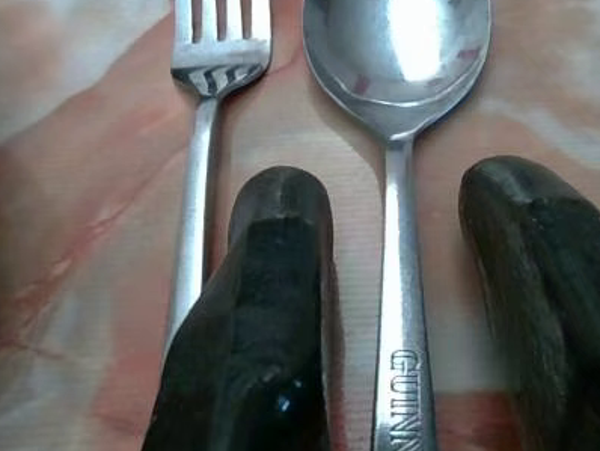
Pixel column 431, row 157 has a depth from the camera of 12 cm.
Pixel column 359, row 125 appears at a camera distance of 13 cm.
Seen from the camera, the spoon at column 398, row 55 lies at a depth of 13 cm.
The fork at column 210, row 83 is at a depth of 14 cm.
